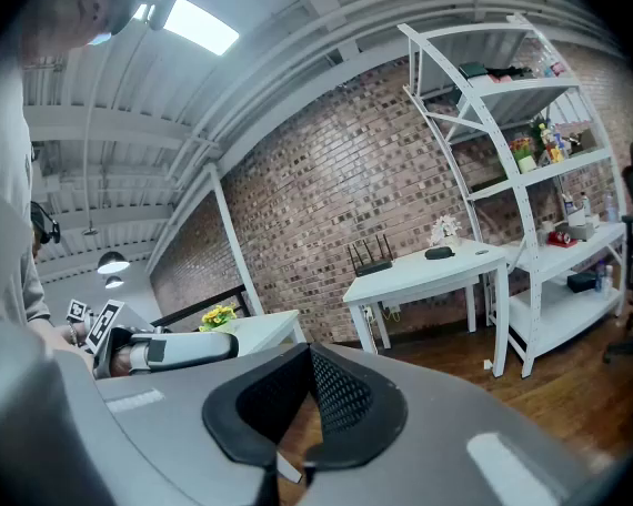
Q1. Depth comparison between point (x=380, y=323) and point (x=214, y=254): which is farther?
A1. Point (x=214, y=254)

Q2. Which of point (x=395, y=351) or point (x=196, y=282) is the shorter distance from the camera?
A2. Point (x=395, y=351)

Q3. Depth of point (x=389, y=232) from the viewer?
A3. 1.21 meters

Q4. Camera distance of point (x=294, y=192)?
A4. 1.50 meters

